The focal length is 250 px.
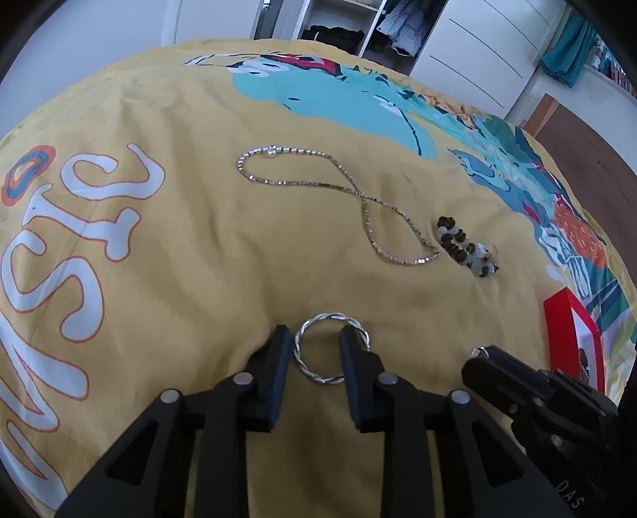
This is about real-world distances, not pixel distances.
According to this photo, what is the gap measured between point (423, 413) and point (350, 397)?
0.027m

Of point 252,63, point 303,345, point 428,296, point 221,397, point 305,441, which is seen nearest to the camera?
point 221,397

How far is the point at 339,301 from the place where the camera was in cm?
12.7

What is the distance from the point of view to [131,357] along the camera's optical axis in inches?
3.04

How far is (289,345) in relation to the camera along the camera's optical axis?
0.331ft

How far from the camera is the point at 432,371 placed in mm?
119

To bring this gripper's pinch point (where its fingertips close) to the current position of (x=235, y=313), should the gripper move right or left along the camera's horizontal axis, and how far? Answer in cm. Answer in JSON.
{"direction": "left", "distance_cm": 3.6}

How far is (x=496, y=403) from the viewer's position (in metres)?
0.082

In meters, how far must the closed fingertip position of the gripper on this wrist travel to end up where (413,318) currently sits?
0.058

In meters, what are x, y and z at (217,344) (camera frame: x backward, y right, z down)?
(-0.096, -0.042, 0.032)

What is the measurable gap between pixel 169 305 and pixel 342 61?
2.556 ft

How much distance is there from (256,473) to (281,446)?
1.7cm

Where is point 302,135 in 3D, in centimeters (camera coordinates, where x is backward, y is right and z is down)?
(-19.9, -1.1, -12.1)

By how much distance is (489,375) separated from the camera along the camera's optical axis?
93 mm

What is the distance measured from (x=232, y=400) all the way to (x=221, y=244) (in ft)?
0.267

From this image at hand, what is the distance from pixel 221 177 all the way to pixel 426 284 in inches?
6.03

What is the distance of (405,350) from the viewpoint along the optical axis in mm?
122

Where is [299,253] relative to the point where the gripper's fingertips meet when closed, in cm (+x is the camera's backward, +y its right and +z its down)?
(-0.4, -0.8, -4.3)

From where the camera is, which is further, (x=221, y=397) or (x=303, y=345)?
(x=303, y=345)

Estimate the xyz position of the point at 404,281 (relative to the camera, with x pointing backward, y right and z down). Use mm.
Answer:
(-145, 56, 8)

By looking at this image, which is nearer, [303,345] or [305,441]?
[305,441]

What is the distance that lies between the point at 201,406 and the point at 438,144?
415 millimetres

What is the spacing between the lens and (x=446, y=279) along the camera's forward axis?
0.158 metres

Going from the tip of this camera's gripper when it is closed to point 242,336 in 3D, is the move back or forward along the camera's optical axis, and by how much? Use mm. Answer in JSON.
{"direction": "back", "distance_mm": 29}

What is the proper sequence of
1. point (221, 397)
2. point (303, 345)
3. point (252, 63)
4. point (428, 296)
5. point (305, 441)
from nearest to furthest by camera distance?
1. point (221, 397)
2. point (305, 441)
3. point (303, 345)
4. point (428, 296)
5. point (252, 63)

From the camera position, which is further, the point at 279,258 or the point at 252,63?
the point at 252,63

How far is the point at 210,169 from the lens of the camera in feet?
0.486
